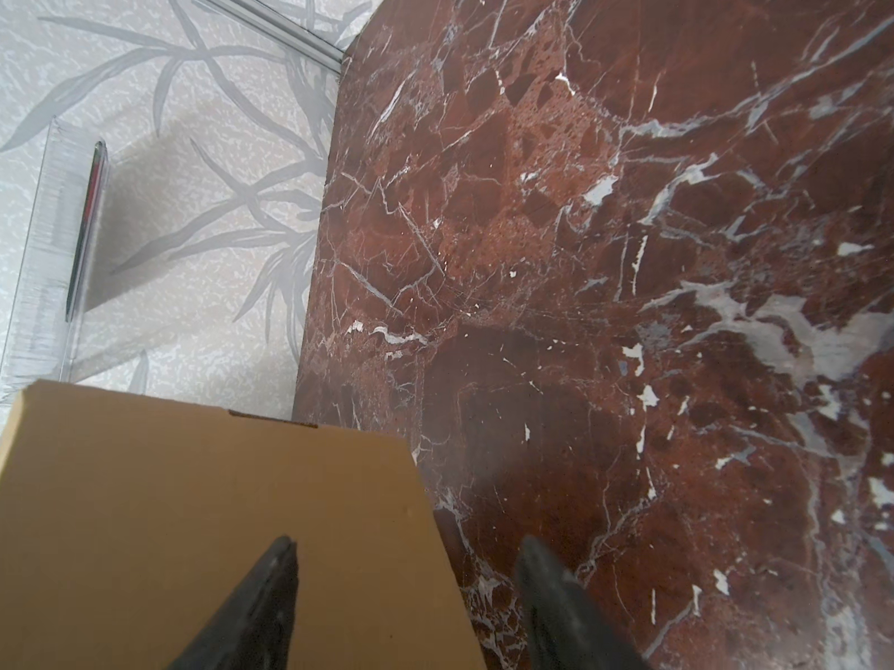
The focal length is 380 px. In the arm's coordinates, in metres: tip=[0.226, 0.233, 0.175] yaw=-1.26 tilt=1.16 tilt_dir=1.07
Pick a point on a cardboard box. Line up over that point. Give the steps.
Cardboard box: pixel (89, 468)
Going straight down, the gripper lands at: (696, 505)
Gap right in the picture ≈ -0.063 m
Gap up in the picture ≈ 0.018 m
Picture right, in the arm's axes = (cos(yaw), sin(yaw)) = (cos(-1.26), sin(-1.26)) = (0.306, -0.952)
Picture up, in the arm's axes = (-sin(yaw), cos(yaw)) = (0.952, 0.306)
Move = gap right * picture right + gap up * picture up = -0.063 * (0.306, -0.952) + 0.018 * (0.952, 0.306) = (-0.002, 0.065) m
Target = tip + move = (0.226, 0.233) + (-0.002, 0.065) = (0.224, 0.298) m
Distance to move = sqrt((-0.002)^2 + 0.065^2) = 0.065 m
Lined up already (within 0.02 m)? 0.065 >= 0.02, so no
